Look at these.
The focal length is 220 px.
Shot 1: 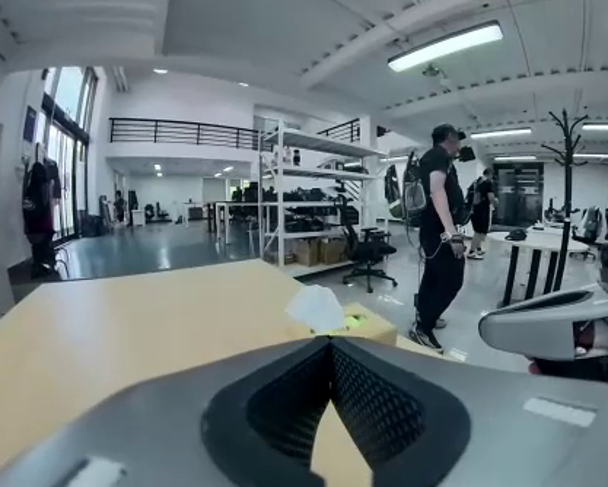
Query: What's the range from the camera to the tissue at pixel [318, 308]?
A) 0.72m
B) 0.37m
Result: B)
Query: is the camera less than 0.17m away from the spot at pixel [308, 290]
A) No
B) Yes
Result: A)
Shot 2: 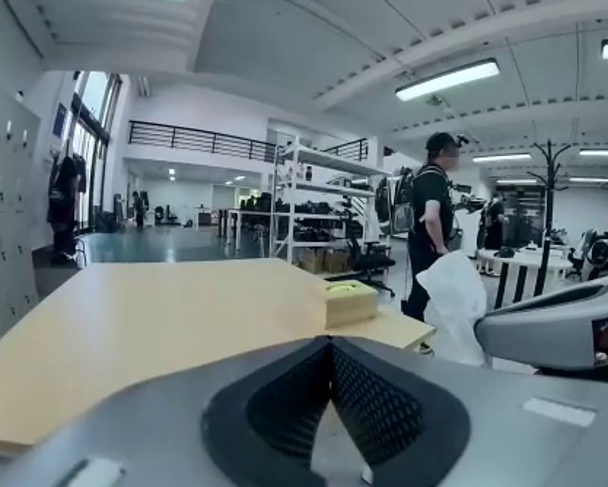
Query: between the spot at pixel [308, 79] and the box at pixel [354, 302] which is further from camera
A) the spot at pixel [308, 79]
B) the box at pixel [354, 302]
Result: A)
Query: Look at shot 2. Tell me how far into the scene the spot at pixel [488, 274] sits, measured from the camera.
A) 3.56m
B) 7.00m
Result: A)
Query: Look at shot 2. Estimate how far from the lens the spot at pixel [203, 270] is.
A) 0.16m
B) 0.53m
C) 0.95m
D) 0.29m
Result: C)
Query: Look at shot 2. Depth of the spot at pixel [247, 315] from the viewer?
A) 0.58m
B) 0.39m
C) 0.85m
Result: A)
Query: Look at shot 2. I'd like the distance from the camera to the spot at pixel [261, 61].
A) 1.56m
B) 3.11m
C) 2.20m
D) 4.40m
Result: C)
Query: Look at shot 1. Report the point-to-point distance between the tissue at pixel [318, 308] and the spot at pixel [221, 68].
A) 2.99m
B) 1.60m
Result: A)
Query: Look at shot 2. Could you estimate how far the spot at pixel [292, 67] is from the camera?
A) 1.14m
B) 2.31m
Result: B)
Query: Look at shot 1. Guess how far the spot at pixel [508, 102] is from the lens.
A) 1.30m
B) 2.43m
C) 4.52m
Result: B)
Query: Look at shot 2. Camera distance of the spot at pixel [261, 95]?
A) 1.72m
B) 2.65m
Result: B)
